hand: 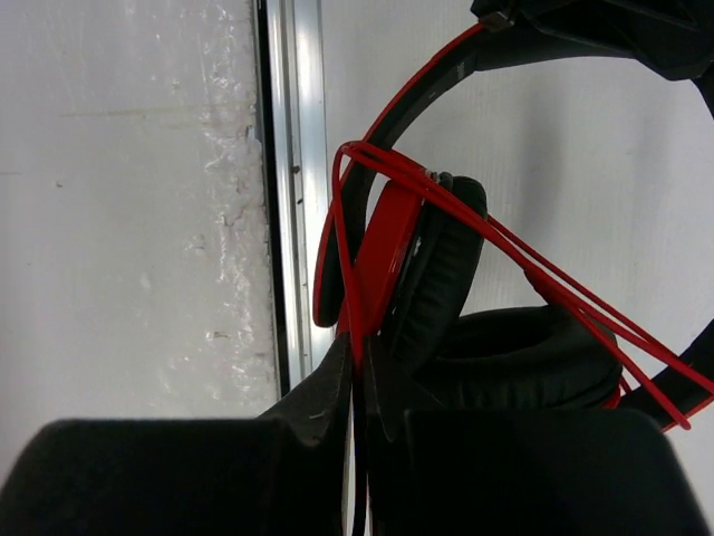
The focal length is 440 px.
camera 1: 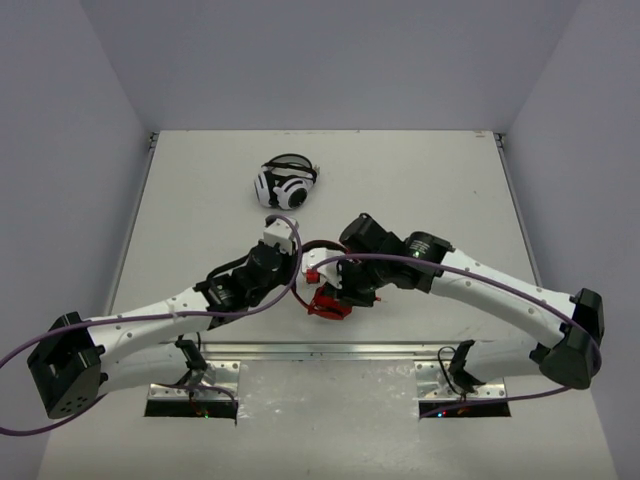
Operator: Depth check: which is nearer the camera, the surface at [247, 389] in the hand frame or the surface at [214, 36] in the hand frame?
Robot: the surface at [214, 36] in the hand frame
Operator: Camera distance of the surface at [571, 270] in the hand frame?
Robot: about 31.3 centimeters
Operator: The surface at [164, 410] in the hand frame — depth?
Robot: about 34.3 centimeters
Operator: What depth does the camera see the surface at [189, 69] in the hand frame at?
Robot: about 29.4 centimeters
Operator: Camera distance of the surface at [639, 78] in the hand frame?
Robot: about 28.6 centimeters
